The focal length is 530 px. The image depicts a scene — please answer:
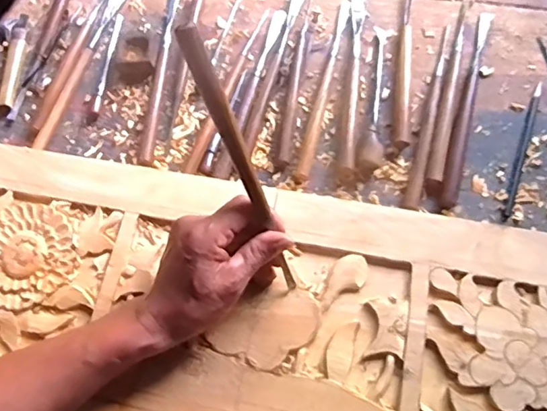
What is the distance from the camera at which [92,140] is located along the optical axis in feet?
2.096

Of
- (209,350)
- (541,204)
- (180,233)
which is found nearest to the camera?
(180,233)

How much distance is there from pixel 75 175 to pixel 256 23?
0.300 m

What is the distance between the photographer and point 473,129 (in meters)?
0.609

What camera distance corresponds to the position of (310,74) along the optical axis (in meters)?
0.649

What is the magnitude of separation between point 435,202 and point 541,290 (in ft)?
0.435

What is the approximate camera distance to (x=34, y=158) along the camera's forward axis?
1.888 feet

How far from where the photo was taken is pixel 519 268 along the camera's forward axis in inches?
19.98

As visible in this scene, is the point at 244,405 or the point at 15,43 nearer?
the point at 244,405

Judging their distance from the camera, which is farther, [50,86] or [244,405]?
[50,86]

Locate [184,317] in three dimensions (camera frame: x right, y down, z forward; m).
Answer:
(-0.074, 0.091, 0.441)

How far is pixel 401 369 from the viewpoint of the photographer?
1.593 ft

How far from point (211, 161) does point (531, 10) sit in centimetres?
43.2

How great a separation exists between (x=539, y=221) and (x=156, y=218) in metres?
0.397

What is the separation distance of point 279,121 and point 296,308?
0.232 meters

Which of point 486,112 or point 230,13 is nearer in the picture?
point 486,112

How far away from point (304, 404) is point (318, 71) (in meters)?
0.378

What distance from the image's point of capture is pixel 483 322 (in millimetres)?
496

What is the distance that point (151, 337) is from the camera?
439mm

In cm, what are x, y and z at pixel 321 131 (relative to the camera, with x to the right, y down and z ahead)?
(5.4, -8.6, 61.7)

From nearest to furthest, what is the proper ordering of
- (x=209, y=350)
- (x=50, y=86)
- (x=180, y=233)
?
(x=180, y=233), (x=209, y=350), (x=50, y=86)

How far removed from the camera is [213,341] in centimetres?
49.4

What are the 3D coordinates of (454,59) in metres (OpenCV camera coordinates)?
(0.212, -0.174, 0.635)
